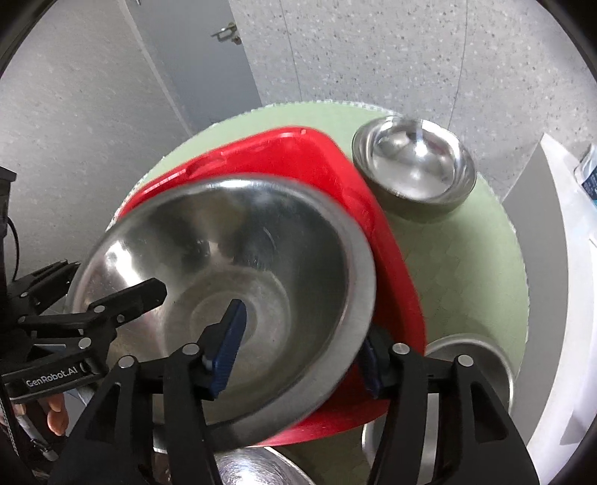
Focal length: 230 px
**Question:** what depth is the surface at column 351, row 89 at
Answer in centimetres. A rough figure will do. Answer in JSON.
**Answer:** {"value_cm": 68}

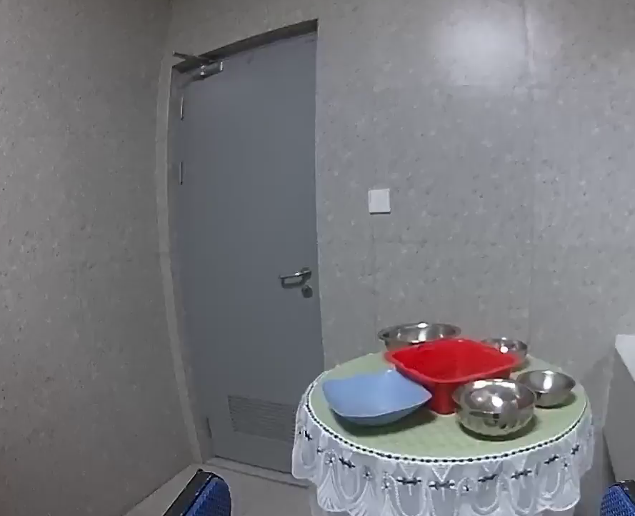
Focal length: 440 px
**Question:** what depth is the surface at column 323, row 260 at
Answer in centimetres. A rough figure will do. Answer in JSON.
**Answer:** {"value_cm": 195}

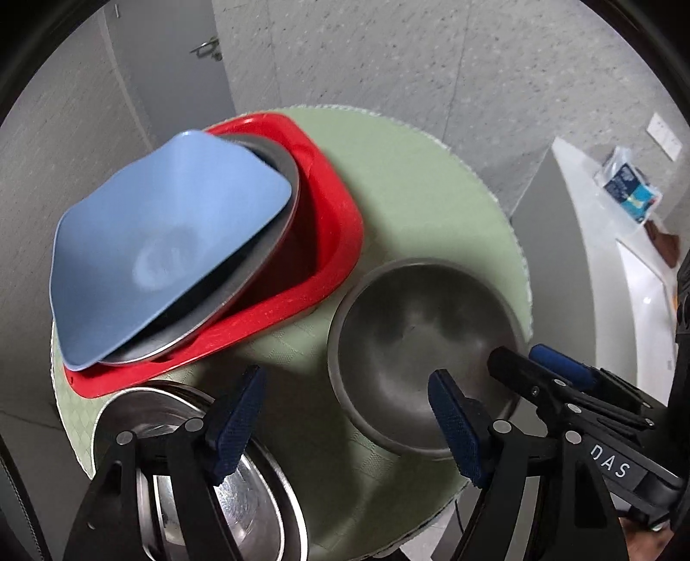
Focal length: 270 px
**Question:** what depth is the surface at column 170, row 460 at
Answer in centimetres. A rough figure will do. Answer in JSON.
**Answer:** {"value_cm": 5}

